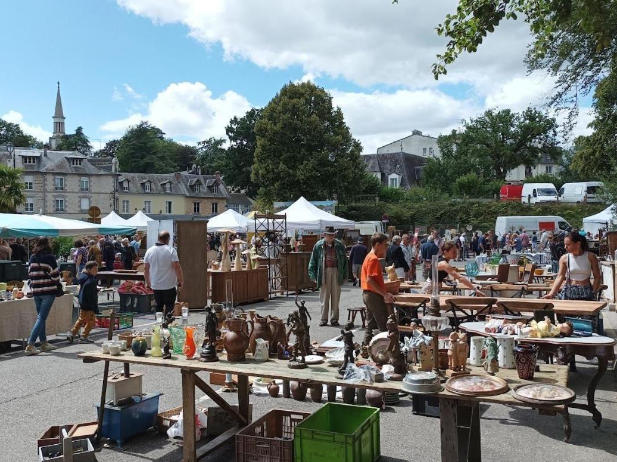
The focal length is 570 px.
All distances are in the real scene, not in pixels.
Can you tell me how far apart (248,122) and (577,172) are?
111 feet

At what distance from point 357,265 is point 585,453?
11.7 m

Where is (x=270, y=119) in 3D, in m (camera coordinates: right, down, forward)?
(-2.70, -7.85, 39.93)

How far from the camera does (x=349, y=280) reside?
20.8m

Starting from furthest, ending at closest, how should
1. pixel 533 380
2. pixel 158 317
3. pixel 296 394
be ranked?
1. pixel 158 317
2. pixel 296 394
3. pixel 533 380

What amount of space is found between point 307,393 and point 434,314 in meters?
2.76

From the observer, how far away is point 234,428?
5.01 meters

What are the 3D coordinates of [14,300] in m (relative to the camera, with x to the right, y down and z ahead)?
(-4.69, 1.11, 8.96)

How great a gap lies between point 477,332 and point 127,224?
19531 mm

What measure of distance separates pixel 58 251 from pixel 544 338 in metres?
31.1

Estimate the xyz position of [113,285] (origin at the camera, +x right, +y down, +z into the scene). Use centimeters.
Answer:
(-652, 181, 1887)

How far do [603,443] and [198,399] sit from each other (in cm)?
391

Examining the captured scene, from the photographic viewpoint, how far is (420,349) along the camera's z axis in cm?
393

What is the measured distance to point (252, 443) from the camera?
436cm

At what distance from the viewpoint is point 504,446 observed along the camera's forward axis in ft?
16.2

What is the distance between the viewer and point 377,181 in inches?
2008

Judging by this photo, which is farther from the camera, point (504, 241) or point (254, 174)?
point (254, 174)

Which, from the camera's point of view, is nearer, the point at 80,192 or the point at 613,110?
the point at 613,110

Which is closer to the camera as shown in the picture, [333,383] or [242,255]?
[333,383]

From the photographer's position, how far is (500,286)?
410 inches

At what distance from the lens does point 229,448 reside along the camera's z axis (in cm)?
489

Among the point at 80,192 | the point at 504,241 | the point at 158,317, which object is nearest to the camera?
the point at 158,317

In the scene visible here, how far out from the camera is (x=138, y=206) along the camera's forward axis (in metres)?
57.0
